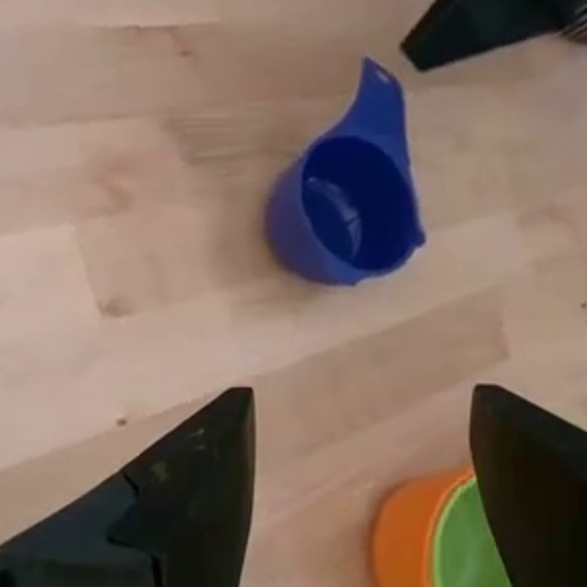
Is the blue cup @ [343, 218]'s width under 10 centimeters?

Yes

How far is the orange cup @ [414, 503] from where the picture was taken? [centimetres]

33.2 centimeters

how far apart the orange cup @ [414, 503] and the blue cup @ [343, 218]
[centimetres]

15.8 centimeters

